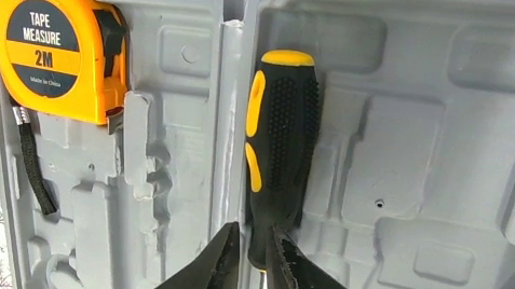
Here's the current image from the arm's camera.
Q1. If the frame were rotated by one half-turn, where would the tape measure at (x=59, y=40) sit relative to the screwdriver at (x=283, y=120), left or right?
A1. Right.

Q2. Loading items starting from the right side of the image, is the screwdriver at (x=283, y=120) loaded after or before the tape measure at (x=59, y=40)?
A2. Before.

